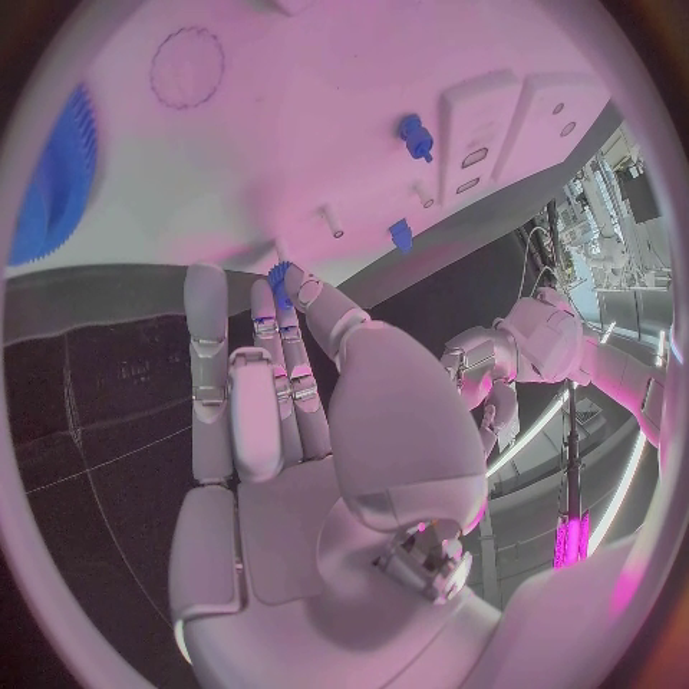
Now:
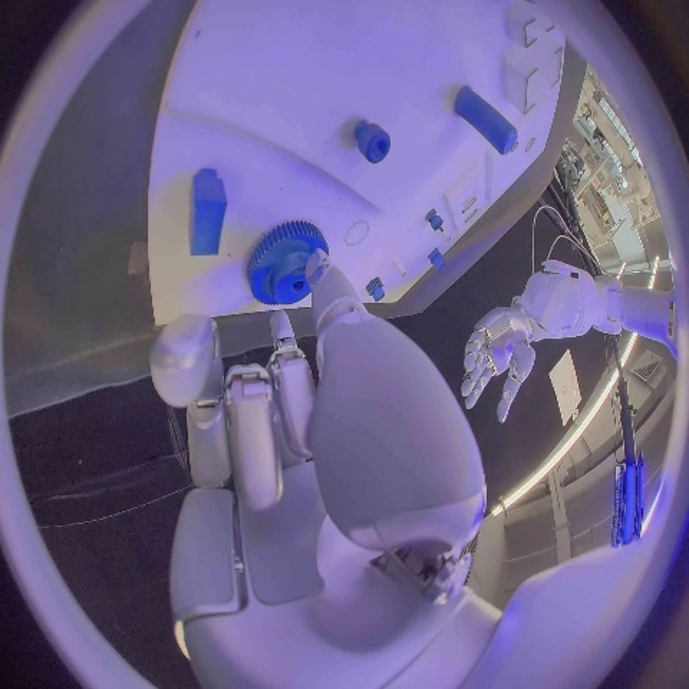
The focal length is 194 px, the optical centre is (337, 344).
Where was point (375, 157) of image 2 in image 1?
moved
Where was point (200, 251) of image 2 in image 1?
moved
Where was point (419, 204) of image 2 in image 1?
[392, 76]
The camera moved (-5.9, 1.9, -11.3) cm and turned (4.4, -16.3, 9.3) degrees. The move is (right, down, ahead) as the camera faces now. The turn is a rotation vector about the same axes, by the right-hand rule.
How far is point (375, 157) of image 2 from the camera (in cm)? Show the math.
Same point in image 1: it moved, so can't triangulate
Depth by eye ≈ 7.0 cm
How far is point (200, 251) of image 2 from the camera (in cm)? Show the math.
Same point in image 1: it moved, so can't triangulate
Depth by eye ≈ 6.4 cm
